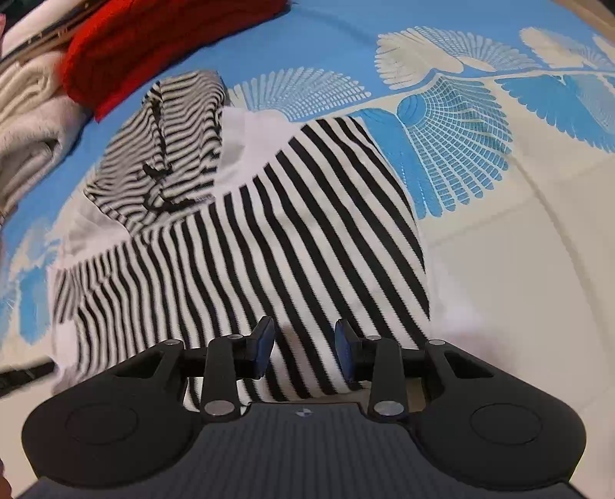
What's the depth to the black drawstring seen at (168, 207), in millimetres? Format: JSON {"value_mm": 289}
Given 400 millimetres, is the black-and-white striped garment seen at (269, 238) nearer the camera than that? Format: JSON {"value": true}
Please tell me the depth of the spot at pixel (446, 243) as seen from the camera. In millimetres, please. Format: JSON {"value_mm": 200}
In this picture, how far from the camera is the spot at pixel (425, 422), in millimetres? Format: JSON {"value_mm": 50}
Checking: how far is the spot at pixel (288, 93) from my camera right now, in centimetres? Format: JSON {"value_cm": 33.5}
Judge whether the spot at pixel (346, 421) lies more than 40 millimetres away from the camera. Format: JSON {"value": true}
